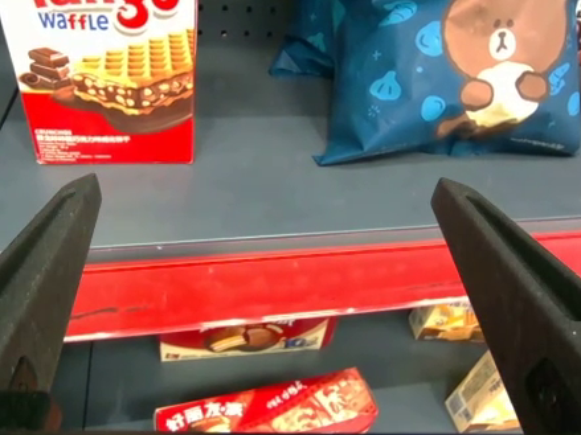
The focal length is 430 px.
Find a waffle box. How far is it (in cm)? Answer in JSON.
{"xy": [110, 57], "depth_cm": 22.8}
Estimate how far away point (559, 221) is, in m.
0.26
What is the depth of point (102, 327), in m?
0.22
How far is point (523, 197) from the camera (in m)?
0.27
